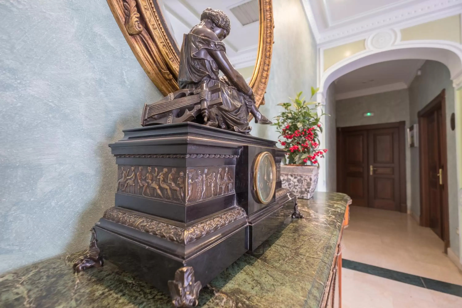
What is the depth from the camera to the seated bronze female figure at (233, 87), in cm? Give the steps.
Opposite edges: (201, 14), (249, 132)
Real size across the view: about 36.9 cm
Apparent size = sqrt((249 - 201)^2 + (132 - 14)^2) = 127 px
Focal length: about 190 px
Depth = focal length * real size / apparent size = 190 * 36.9 / 127 = 55.2 cm
